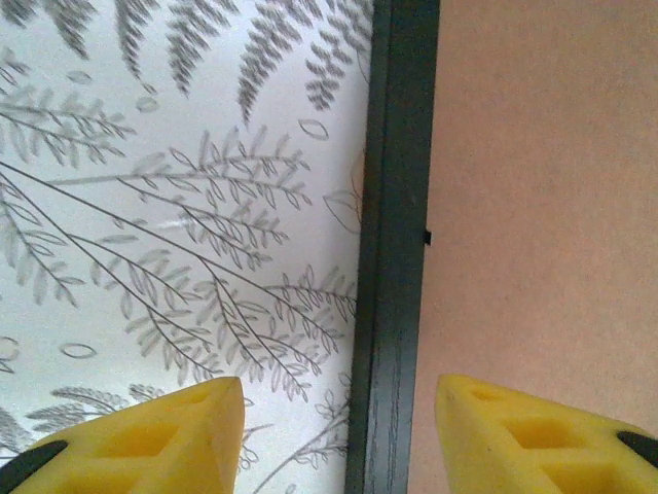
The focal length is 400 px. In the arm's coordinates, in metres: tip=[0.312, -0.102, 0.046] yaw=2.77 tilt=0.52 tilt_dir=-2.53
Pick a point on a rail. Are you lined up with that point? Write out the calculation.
Rail: pixel (396, 206)
Spot straight below the gripper: (308, 356)
Offset right in the image: about 0.023 m
Offset up in the image: about 0.045 m
Image right, in the arm's axes = (cos(yaw), sin(yaw)) = (cos(2.77), sin(2.77)) = (-0.932, 0.363)
Image up, in the arm's axes = (-sin(yaw), cos(yaw)) = (-0.363, -0.932)
Move = offset right * image right + offset up * image up = 0.023 * (-0.932, 0.363) + 0.045 * (-0.363, -0.932) = (-0.038, -0.034) m
Target = tip + move = (0.312, -0.102) + (-0.038, -0.034) = (0.274, -0.136) m
Length of the move = sqrt((-0.038)^2 + (-0.034)^2) = 0.051 m
Lined up (within 0.02 m)? 0.051 >= 0.02, so no
